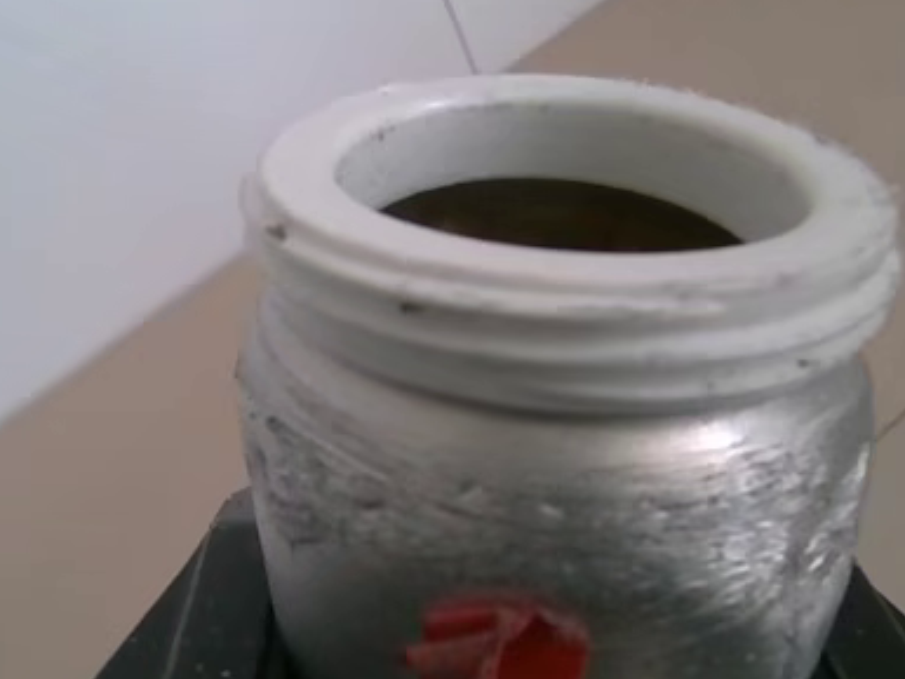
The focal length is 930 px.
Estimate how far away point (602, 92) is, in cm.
6.5
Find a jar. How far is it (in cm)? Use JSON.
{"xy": [530, 386], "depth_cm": 5.1}
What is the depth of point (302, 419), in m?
0.06
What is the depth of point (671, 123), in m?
0.06
